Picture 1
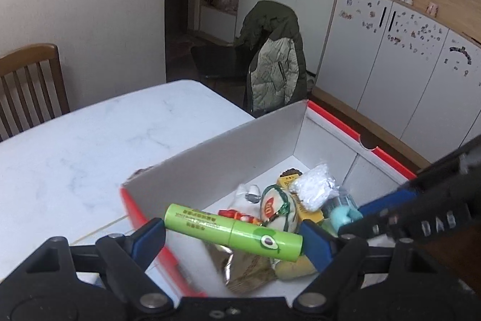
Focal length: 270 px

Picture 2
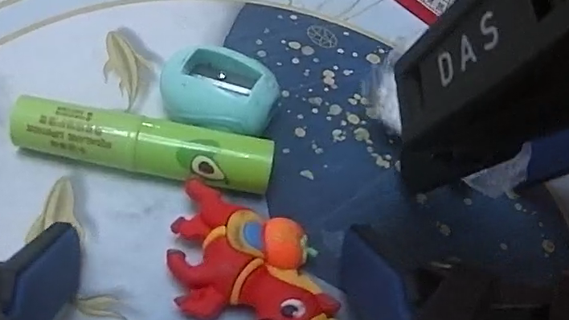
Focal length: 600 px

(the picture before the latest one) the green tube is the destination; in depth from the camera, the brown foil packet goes closer
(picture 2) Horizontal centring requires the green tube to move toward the right.
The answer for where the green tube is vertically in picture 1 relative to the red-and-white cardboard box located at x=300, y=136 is down.
